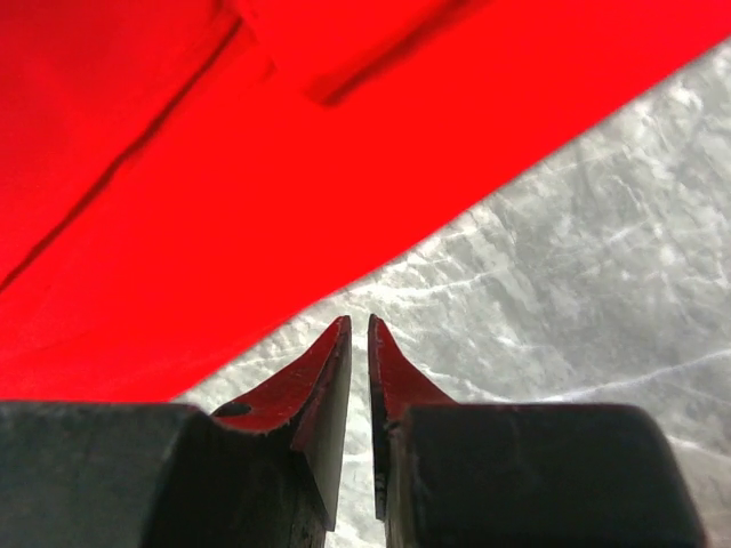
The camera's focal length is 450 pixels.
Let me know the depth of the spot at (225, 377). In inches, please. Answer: Roughly 11.0 inches
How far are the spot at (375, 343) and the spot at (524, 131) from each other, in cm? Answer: Roughly 13.0 centimetres
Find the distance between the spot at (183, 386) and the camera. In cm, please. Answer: Roughly 28.1 centimetres
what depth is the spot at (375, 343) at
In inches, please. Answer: Roughly 4.7 inches
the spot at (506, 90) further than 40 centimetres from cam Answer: No
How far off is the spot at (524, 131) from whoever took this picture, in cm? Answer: Roughly 19.7 centimetres
